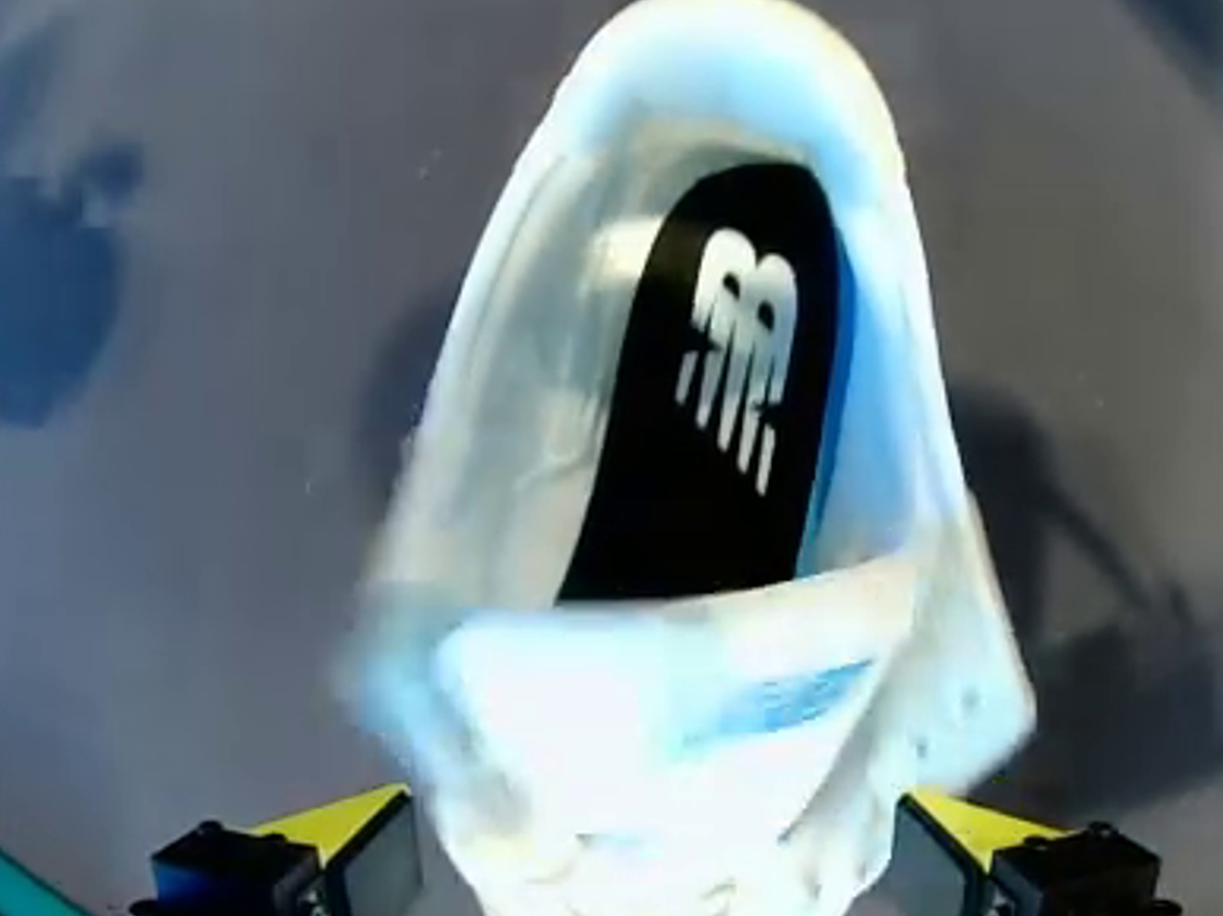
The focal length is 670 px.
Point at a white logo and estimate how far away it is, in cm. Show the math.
Pixel: (744, 307)
Opposite edges: (686, 350), (786, 368)
Apparent size = sqrt((786 - 686)^2 + (368 - 350)^2) = 102 px
Actual size: about 2.4 cm
Distance from the camera = focal length * actual size / apparent size = 670 * 2.4 / 102 = 15.8 cm
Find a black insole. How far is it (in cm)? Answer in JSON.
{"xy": [722, 374], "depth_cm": 15.2}
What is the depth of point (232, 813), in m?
0.22
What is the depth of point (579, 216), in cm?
12.0
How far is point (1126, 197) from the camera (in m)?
0.18
